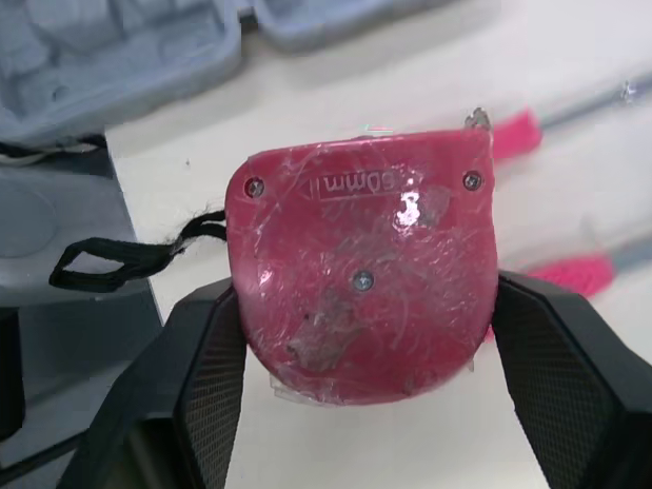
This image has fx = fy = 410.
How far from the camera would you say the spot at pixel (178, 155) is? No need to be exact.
about 7 inches

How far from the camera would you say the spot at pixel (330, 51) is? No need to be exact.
about 7 inches

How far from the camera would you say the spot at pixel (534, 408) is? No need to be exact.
about 3 inches

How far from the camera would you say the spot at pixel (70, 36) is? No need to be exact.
about 7 inches

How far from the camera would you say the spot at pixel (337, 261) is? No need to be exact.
about 3 inches

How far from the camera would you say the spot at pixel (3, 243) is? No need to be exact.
about 9 inches

